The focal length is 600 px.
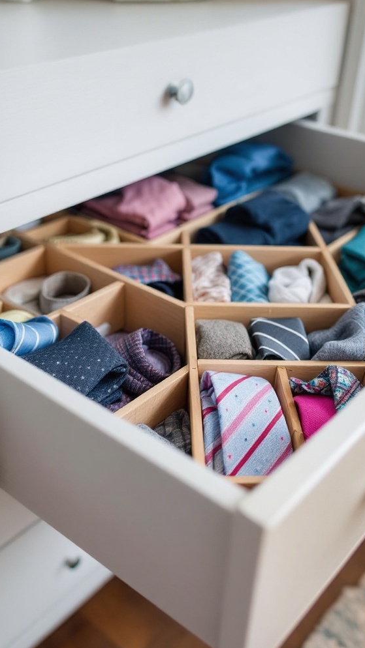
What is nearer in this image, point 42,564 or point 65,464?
point 65,464

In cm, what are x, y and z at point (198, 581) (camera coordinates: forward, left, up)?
(43, -1, -19)

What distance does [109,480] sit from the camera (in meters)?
0.45

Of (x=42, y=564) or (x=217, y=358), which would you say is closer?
(x=217, y=358)

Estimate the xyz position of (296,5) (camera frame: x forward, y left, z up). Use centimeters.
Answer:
(104, -20, 55)

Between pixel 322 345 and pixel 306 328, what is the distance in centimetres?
6

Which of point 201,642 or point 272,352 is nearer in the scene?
point 272,352

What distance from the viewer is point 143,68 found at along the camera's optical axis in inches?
29.9

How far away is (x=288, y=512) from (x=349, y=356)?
359 mm

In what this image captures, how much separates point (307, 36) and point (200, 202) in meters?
0.33

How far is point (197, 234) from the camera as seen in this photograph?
989 mm

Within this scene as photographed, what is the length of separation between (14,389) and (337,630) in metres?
0.85

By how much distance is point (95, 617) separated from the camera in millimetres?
1045

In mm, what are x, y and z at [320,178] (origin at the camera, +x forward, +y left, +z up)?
(1146, -263, 278)

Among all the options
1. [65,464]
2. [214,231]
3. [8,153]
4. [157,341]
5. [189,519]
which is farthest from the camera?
[214,231]

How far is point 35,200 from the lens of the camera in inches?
28.0

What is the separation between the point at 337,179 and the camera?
3.81 feet

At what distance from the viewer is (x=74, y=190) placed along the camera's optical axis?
753 millimetres

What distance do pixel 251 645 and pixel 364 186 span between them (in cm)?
91

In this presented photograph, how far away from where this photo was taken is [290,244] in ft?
3.24

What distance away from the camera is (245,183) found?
1.09m

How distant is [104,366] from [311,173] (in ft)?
2.39

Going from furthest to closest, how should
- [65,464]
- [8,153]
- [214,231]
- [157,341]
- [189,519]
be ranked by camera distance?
1. [214,231]
2. [157,341]
3. [8,153]
4. [65,464]
5. [189,519]
